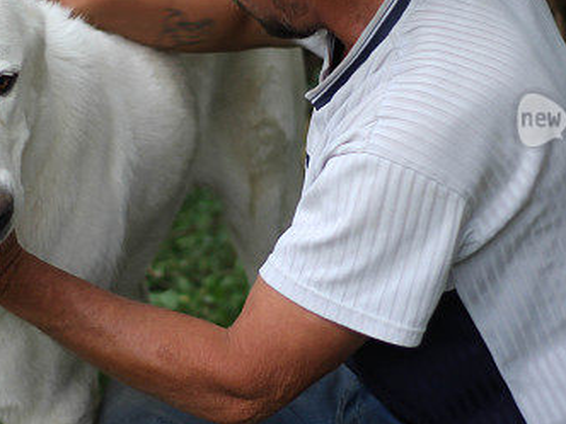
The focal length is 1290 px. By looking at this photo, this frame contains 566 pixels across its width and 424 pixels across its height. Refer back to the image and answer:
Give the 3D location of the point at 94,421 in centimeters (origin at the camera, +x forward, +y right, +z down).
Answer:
(328, -47, 53)

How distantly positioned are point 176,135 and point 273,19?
2.72 feet

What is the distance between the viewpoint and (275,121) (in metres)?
3.51

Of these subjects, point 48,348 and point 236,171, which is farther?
point 236,171

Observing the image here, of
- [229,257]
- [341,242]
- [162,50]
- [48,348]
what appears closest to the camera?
[341,242]

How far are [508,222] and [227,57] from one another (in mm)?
1429

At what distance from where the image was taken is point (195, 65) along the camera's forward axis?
3240 mm

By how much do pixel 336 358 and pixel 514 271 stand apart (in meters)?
0.33

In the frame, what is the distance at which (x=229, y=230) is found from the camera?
3.72 metres

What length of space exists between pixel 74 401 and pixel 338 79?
931 millimetres

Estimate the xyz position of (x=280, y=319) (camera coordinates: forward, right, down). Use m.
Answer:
(2.14, 0.00, 0.17)

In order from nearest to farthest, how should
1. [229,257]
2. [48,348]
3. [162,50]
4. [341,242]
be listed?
[341,242]
[48,348]
[162,50]
[229,257]

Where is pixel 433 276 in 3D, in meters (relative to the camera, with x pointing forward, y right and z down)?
(2.07, 0.24, 0.10)

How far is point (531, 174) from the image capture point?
2.13 meters

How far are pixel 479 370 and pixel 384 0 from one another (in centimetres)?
67

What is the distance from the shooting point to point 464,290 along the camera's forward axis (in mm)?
2220

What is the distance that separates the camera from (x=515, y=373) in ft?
7.44

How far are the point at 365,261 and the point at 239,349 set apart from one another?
0.92 feet

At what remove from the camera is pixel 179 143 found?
3161 mm

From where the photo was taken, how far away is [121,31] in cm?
306

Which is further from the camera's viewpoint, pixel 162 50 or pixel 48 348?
pixel 162 50

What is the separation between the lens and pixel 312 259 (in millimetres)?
2098
